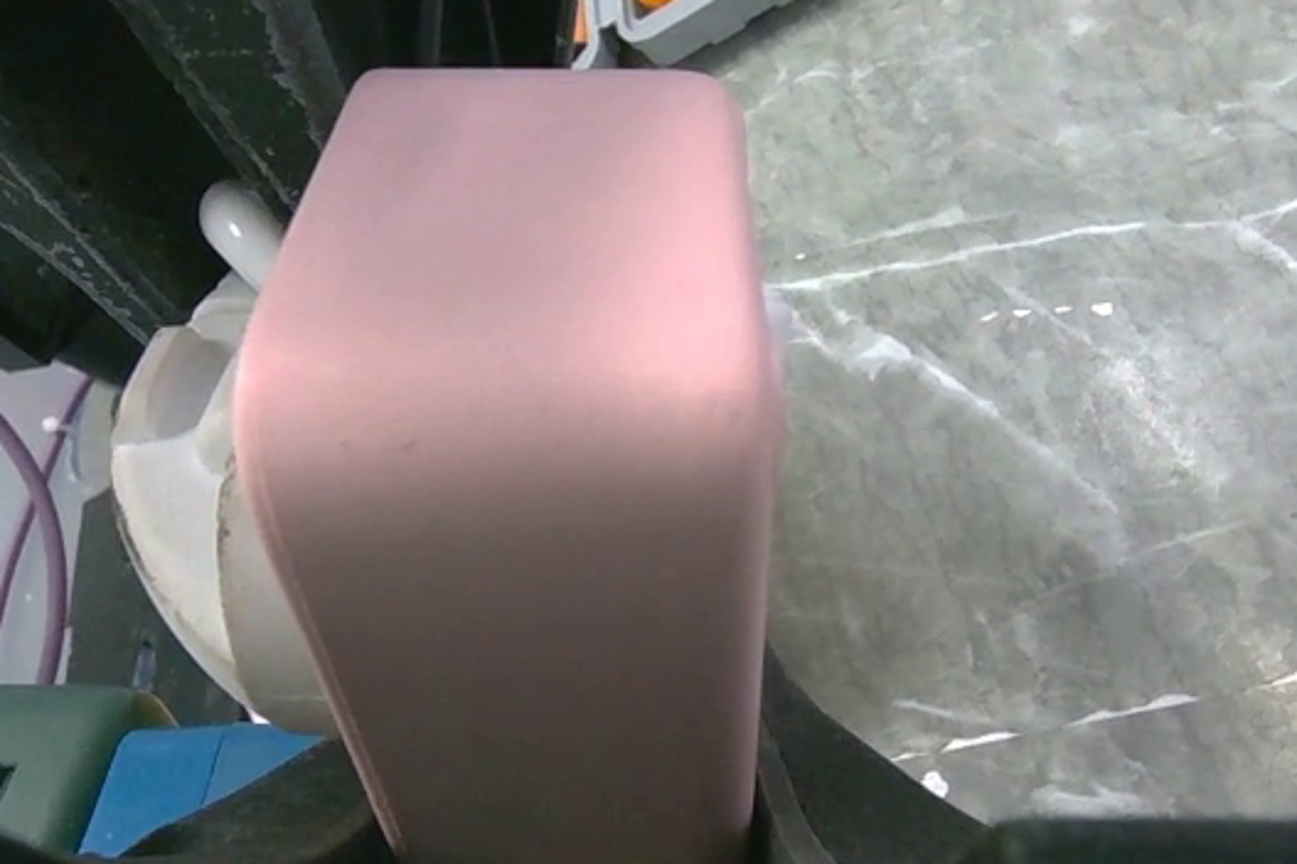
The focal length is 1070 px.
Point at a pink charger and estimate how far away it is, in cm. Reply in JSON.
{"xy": [513, 409], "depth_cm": 5.2}
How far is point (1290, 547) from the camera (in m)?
0.231
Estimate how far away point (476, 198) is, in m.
0.063
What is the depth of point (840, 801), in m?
0.083
